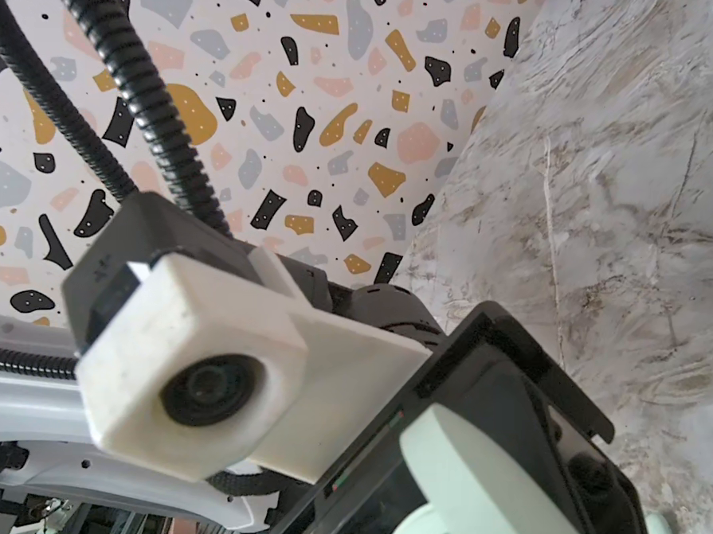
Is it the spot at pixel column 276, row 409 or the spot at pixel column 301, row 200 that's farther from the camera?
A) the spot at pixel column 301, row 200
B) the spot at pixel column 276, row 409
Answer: A
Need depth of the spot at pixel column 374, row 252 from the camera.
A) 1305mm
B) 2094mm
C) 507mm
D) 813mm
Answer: D
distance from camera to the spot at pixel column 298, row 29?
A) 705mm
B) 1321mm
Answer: A
